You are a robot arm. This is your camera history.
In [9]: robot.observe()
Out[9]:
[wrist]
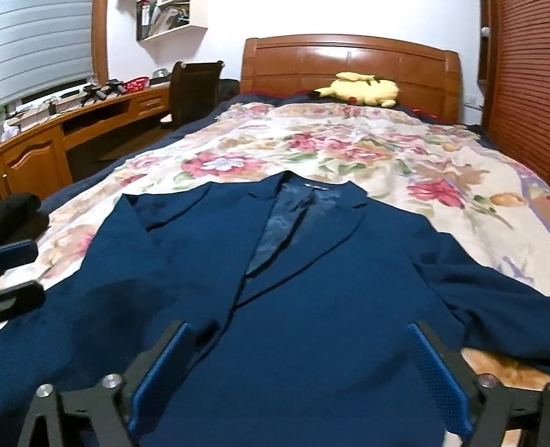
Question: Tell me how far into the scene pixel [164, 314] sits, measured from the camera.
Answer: Approximately 0.22 metres.

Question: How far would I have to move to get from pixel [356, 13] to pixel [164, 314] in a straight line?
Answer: Approximately 1.97 metres.

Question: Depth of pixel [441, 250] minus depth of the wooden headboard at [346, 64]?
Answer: Approximately -1.27 metres.

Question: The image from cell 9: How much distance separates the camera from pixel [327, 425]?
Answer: Approximately 0.14 metres.

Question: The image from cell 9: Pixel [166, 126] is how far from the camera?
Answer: Approximately 1.30 metres.

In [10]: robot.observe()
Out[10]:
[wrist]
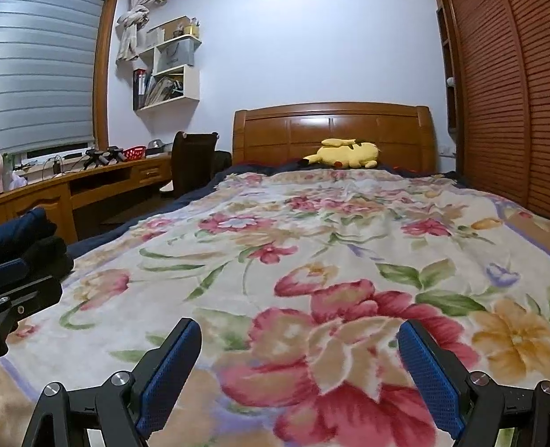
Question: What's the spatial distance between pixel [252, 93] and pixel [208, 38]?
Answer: Approximately 0.67 metres.

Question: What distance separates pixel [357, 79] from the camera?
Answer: Approximately 1.75 metres.

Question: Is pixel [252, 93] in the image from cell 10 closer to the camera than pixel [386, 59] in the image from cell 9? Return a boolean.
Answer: False

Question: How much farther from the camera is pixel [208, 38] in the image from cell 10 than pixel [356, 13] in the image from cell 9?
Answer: 0.48 metres.

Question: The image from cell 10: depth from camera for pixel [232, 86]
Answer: Approximately 1.91 metres.

